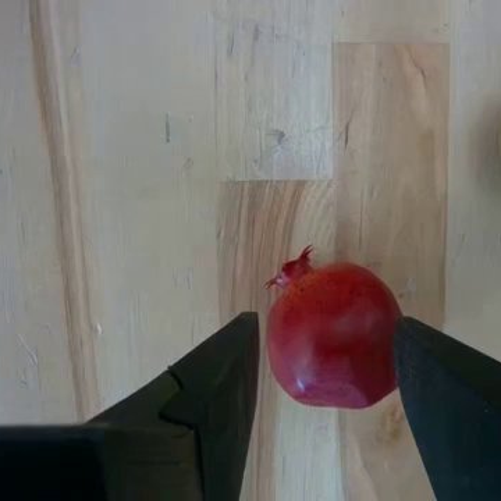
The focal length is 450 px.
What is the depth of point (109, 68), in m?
0.15
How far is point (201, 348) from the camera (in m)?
0.08
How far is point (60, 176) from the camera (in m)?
0.16
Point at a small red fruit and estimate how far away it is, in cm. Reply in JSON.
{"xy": [333, 311], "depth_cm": 13.2}
